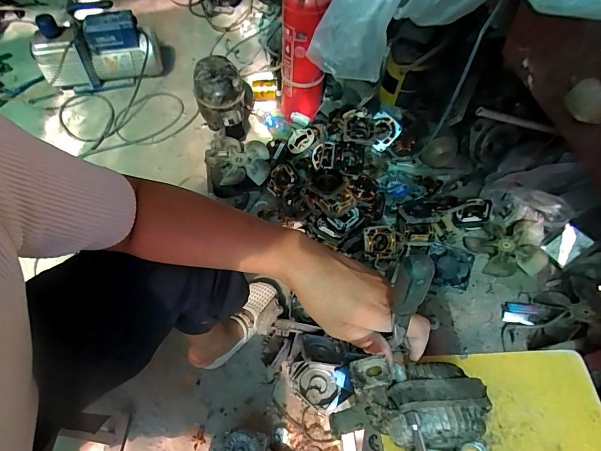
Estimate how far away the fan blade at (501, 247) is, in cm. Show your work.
Endpoints: (463, 244), (542, 244)
Real size ≈ 20.5 cm
Apparent size = 542 − 463 = 79 px
Focal length ≈ 360 px
Distance from the camera = focal length × real size ÷ apparent size = 360 × 20.5 ÷ 79 = 93.4 cm
